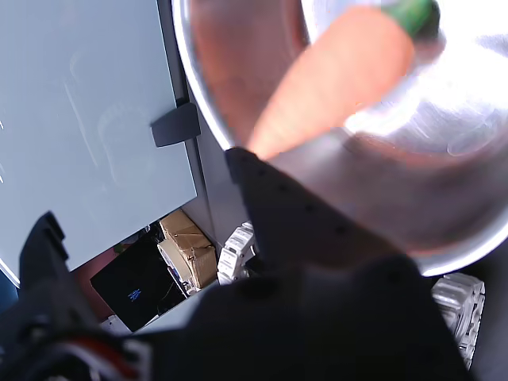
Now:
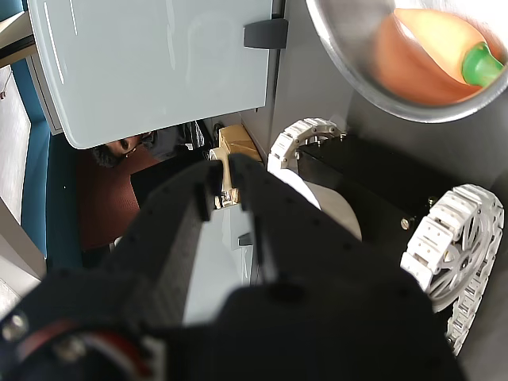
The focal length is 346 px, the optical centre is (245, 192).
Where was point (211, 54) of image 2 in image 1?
[126, 165]
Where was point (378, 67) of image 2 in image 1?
[313, 185]
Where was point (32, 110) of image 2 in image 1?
out of view
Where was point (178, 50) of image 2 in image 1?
[91, 173]
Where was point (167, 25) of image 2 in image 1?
[70, 152]
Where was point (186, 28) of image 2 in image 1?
[91, 147]
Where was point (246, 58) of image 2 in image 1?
[163, 156]
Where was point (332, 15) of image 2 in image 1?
[242, 130]
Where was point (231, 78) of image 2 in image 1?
[154, 182]
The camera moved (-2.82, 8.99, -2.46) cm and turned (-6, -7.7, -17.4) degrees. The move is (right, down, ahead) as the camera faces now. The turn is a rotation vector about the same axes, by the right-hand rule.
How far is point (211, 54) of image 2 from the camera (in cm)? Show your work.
Same point in image 1: (126, 165)
Lens distortion: too large to triangulate
Estimated depth: about 50.5 cm
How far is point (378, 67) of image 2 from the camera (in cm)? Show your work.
Same point in image 1: (313, 185)
Lens distortion: too large to triangulate
Estimated depth: about 24.1 cm
